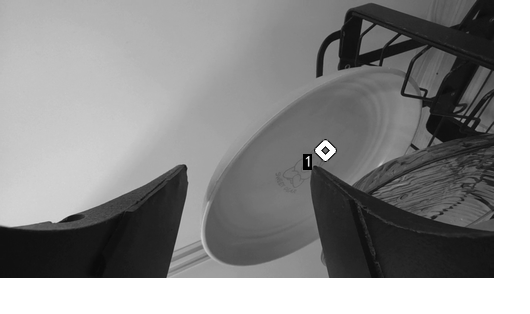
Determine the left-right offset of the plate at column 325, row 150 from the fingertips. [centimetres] Best guess: 6.3 cm right.
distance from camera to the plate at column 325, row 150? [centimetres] Its depth is about 20.9 cm.
